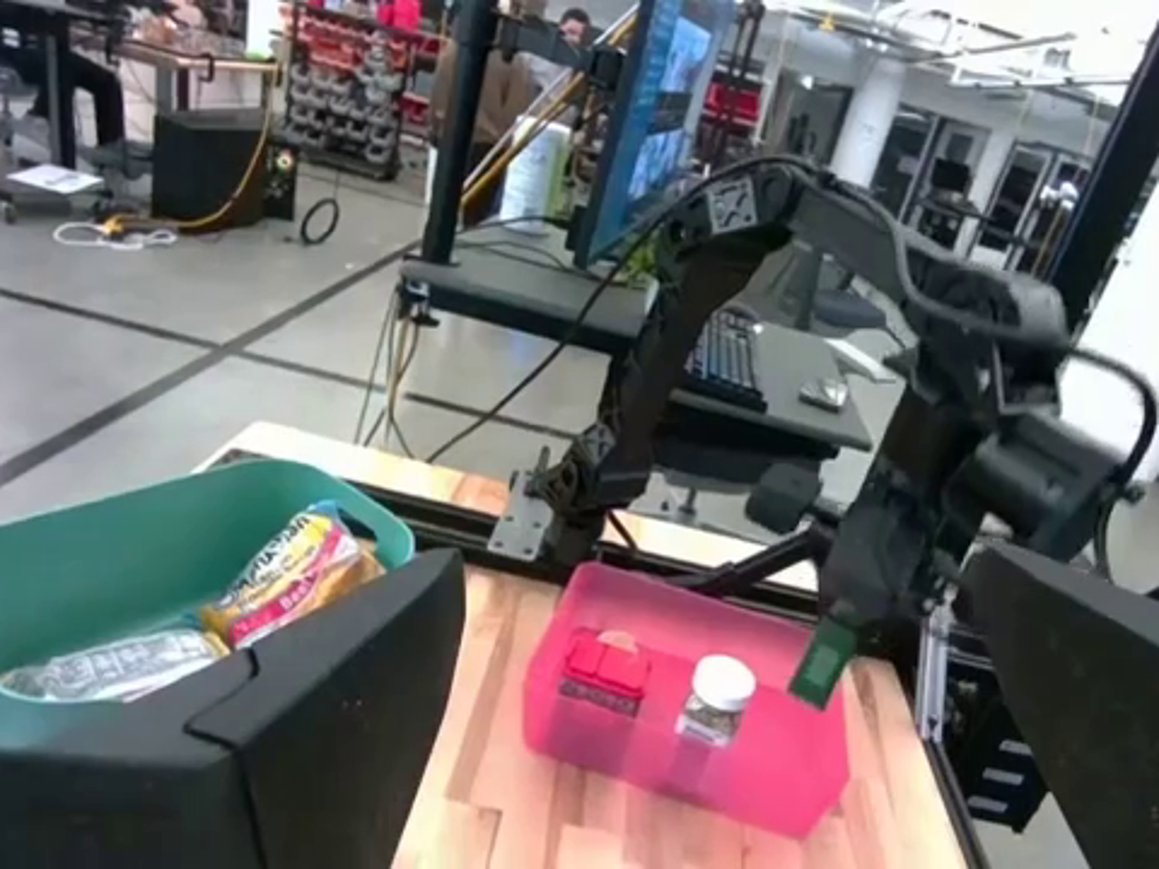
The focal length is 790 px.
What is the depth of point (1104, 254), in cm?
65.2
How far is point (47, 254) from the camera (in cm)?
347.7
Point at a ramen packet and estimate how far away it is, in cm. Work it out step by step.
Location: (315, 563)
Opposite edges: (201, 620), (353, 536)
Size in the image = sqrt((353 - 201)**2 + (620 - 536)**2) = 174 px
Physical size ~ 13.0 cm
Depth = focal length * physical size / size in the image = 790 * 13.0 / 174 = 59.0 cm
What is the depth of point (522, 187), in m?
1.487
